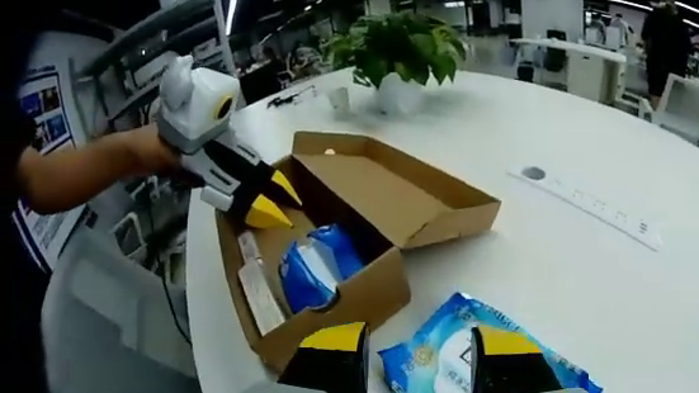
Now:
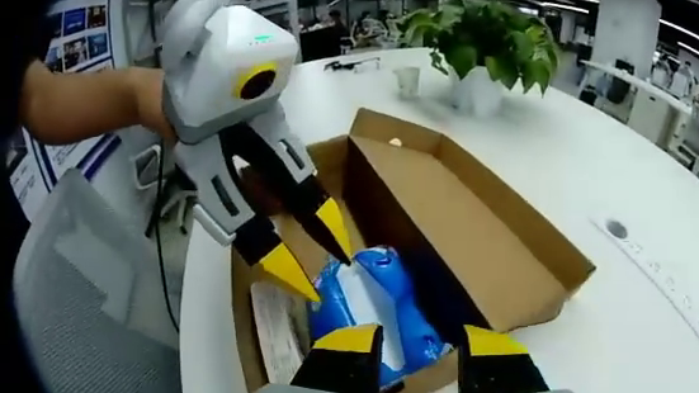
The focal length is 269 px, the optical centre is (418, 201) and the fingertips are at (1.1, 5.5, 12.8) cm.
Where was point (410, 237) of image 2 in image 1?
[347, 215]
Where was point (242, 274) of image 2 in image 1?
[231, 252]
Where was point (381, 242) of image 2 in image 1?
[326, 223]
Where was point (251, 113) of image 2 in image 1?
[219, 131]
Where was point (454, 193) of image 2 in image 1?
[380, 178]
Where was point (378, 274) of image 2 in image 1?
[323, 238]
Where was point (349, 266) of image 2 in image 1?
[306, 245]
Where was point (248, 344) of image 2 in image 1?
[241, 306]
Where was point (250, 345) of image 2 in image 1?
[243, 306]
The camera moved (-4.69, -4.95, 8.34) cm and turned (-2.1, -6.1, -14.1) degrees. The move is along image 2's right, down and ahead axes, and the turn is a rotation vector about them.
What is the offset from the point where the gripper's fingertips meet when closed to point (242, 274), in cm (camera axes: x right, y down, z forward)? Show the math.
Same point in image 1: (231, 252)
Lens distortion: too large to triangulate
Depth by eye ~ 18.5 cm
Right of the camera ~ -14.7 cm
Down from the camera ~ 6.1 cm
From the fingertips = (right, down, depth) - fingertips = (-14.7, 6.1, 18.5) - (1.1, 5.5, 12.8) = (-15.8, 0.6, 5.7) cm
Between the fingers? no
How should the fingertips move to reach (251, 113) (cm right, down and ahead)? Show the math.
Same point in image 1: (219, 131)
Lens distortion: too large to triangulate
Depth by eye ~ 13.9 cm
Right of the camera ~ -10.5 cm
Down from the camera ~ -5.6 cm
From the fingertips = (right, down, depth) - fingertips = (-10.5, -5.6, 13.9) - (1.1, 5.5, 12.8) = (-11.6, -11.1, 1.1) cm
Between the fingers? no
